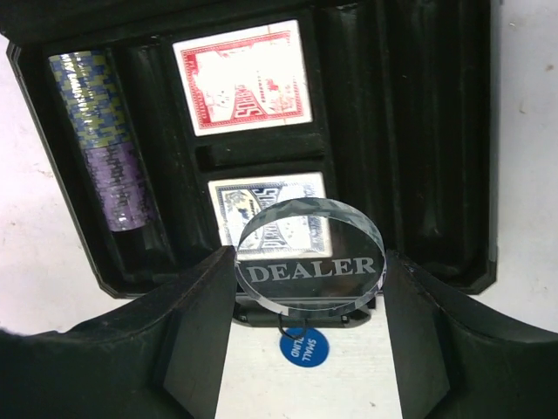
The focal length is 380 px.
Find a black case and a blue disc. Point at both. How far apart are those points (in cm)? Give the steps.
Black case: at (398, 141), depth ≈ 25.8 cm
Blue disc: at (305, 351), depth ≈ 37.0 cm
Offset in the image plane ≈ 19.6 cm
Depth offset = 37.0 - 25.8 = 11.2 cm
Straight-line distance = √(offset in the image plane² + depth offset²) = √(19.6² + 11.2²) = 22.6 cm
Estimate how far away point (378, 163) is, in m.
0.27
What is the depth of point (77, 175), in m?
0.30
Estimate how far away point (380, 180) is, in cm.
27.2
